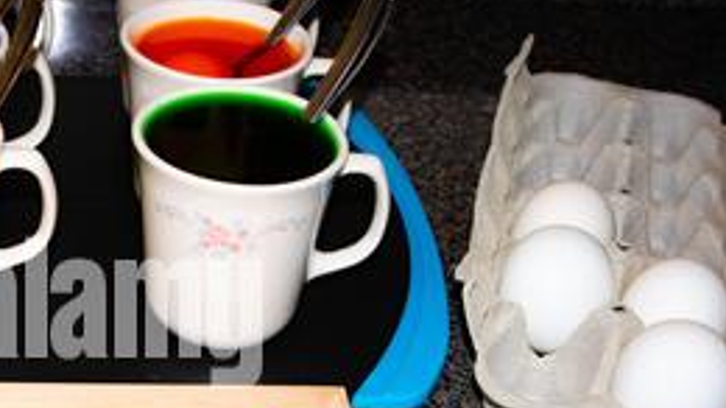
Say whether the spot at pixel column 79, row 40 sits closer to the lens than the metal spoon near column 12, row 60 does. Nope.
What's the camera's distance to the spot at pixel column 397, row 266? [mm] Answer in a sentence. From the viewpoint of this photo, the spot at pixel column 397, row 266 is 805 millimeters away.
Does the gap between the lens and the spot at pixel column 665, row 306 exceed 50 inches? Nope.
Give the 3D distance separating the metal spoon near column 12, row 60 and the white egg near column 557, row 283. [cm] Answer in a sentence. Measured point to point, the metal spoon near column 12, row 60 and the white egg near column 557, row 283 are 23.3 centimeters apart.
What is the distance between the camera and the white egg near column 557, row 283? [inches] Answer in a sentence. The white egg near column 557, row 283 lies at roughly 28.5 inches from the camera.
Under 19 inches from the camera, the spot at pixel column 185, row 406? Nope.
